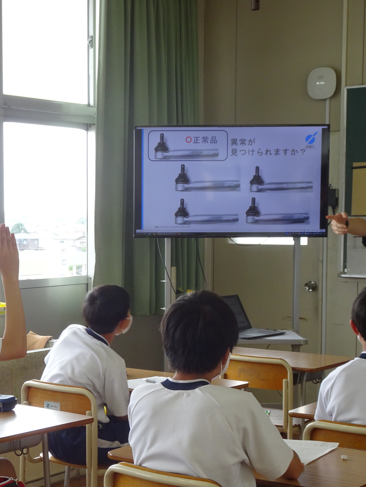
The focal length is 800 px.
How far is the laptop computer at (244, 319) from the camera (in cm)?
507.8
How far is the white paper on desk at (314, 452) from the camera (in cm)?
234.4
